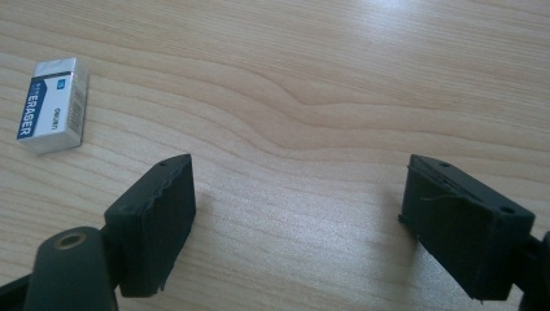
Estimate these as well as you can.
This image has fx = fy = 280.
- From where the camera sits, does the point at (472, 40) lie nearer than the point at (21, 189)?
= No
- How far from the point at (466, 255) is the point at (548, 200)? Measure in centimeters. Leave out the unit.
= 7
- Given the point at (232, 156) and the point at (383, 71), return the one closer to the camera.
= point at (232, 156)
